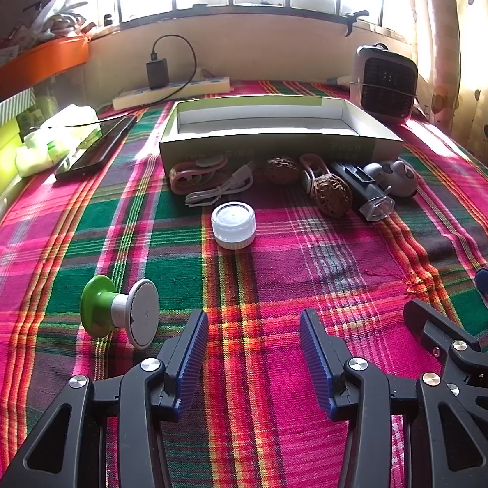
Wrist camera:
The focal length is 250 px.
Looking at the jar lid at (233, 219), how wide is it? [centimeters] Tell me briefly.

3 cm wide.

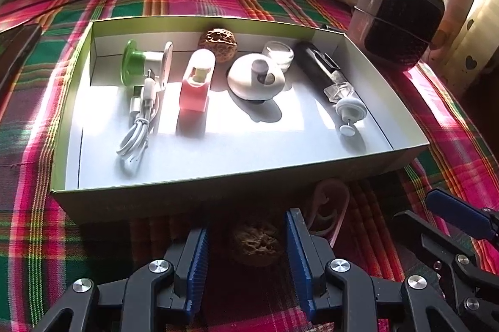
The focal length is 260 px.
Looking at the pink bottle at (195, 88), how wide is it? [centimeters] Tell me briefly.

2 cm wide.

